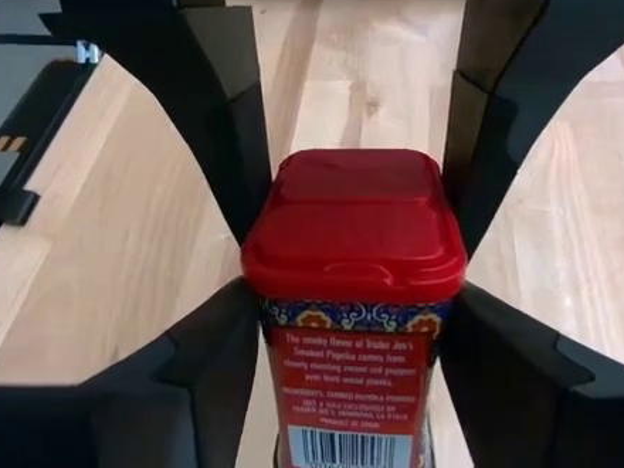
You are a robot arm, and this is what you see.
**Question:** How far from the tips of my gripper is the red spice tin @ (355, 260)? In inches, please. Answer in a sentence.
**Answer:** Right now, the red spice tin is 0.9 inches from the gripper tips.

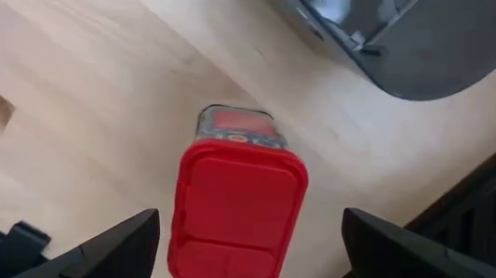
**Question:** How far from the tips of my gripper is the red boxy tin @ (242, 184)? In inches, please. Answer in a sentence.
**Answer:** Right now, the red boxy tin is 0.5 inches from the gripper tips.

